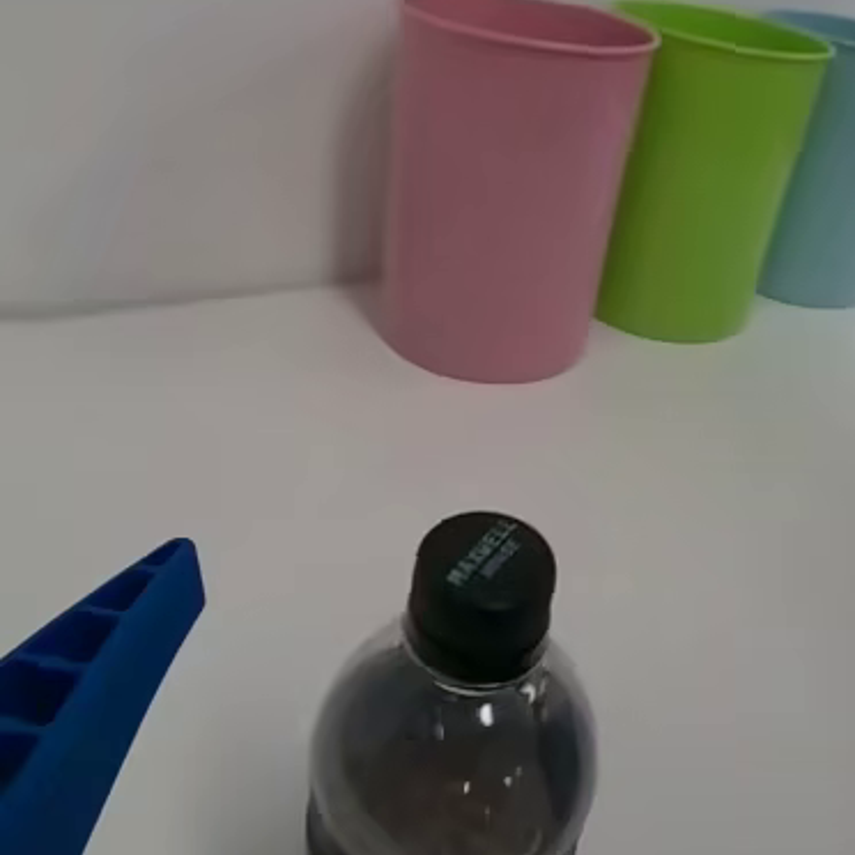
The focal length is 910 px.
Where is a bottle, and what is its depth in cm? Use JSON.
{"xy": [449, 803], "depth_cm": 19.1}
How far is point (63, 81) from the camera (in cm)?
52.7
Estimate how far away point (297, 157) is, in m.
0.62
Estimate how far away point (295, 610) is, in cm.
39.4
